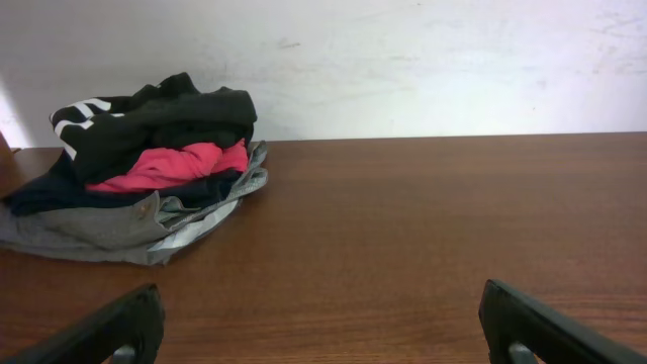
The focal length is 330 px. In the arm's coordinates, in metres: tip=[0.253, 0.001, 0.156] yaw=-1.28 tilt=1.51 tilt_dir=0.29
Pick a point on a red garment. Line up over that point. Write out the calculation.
Red garment: at (167, 167)
Going straight down, the gripper lands: below the image
Error right in the image ≈ -0.174 m
Error up in the image ≈ 0.258 m
Image right, in the arm's axes = (cos(yaw), sin(yaw)) = (cos(-1.28), sin(-1.28)) = (0.287, -0.958)
Image up, in the arm's axes = (-sin(yaw), cos(yaw)) = (0.958, 0.287)
Move = error right × image right + error up × image up = -0.174 × (0.287, -0.958) + 0.258 × (0.958, 0.287) = (0.197, 0.241) m
New position = tip + move = (0.253, 0.001) + (0.197, 0.241) = (0.450, 0.242) m
Distance to move = √(0.197² + 0.241²) = 0.311 m
Lined up before moving (within 0.02 m)? 0.311 ≥ 0.02, so no
